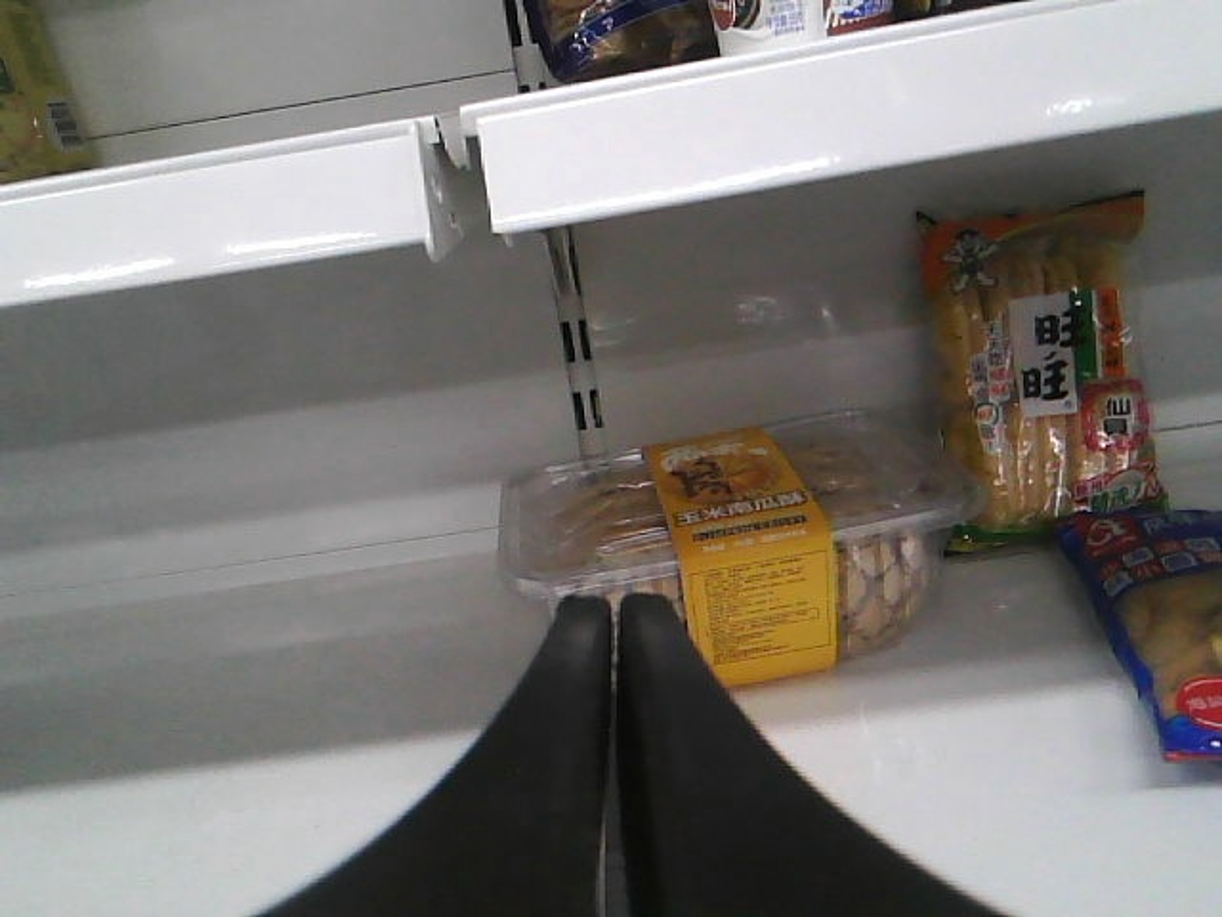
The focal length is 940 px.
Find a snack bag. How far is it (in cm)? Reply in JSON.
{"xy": [1041, 396], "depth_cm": 55.4}
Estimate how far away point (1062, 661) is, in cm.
46.4
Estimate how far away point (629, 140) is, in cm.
22.2
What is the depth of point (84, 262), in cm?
25.3
